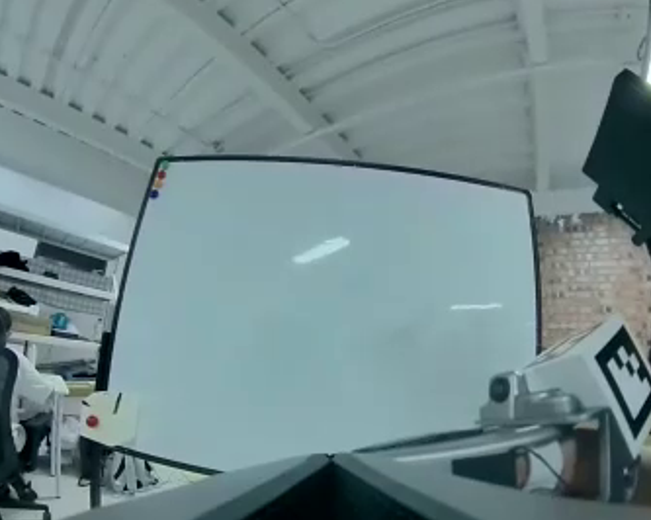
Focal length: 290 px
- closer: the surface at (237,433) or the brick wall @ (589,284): The surface at (237,433)
